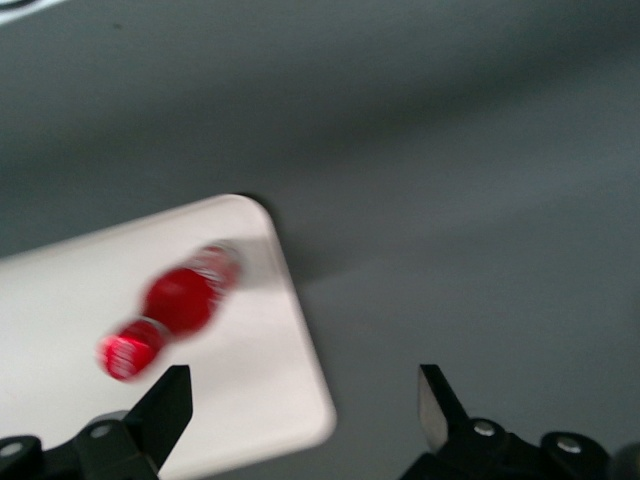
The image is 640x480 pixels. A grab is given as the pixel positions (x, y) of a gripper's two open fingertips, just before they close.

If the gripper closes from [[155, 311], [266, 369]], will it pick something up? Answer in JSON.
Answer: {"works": false, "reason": "finger_hits_object"}

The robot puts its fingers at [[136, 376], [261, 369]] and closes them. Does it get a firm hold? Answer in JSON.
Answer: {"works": false, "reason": "slips"}

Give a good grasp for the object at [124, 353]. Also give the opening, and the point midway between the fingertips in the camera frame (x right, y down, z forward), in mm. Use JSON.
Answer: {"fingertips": [[130, 291], [195, 346]], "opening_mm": 48, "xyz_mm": [-91, 45, 216]}

